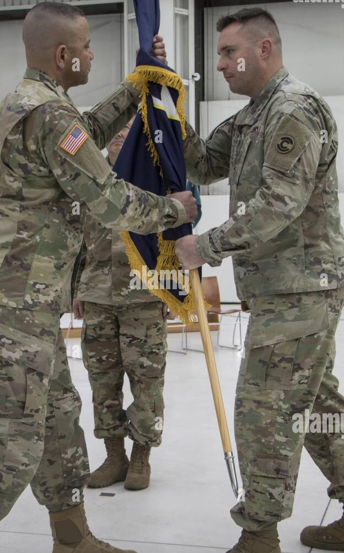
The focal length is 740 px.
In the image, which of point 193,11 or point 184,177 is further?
point 193,11

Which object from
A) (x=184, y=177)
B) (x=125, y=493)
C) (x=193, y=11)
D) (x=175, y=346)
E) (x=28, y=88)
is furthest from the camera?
(x=193, y=11)

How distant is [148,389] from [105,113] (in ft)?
4.34

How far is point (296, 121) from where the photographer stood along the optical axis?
2.26 m

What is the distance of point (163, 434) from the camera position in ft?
14.4

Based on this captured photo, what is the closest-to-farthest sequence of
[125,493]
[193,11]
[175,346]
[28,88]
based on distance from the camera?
[28,88], [125,493], [175,346], [193,11]

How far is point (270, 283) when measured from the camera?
235 centimetres

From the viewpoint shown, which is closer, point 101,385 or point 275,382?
point 275,382

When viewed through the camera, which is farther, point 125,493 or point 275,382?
point 125,493

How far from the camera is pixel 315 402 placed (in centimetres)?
257

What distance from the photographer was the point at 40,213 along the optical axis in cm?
219

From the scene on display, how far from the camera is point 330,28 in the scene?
43.0 feet

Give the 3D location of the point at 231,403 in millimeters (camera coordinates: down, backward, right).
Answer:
(891, -5211, 417)

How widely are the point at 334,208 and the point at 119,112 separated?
0.86 meters

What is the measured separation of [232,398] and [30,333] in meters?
3.41

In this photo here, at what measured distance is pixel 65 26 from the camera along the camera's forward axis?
7.41 feet

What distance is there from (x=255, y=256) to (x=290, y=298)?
0.18 meters

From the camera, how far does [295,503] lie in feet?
10.3

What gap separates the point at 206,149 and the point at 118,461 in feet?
5.12

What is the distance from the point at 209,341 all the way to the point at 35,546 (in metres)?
1.00

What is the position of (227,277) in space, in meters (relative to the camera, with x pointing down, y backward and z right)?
(0.03, -13.10, 0.98)

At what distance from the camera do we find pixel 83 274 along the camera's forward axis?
11.5 ft

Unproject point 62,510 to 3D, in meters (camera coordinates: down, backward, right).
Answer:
(0.77, -2.42, -0.36)
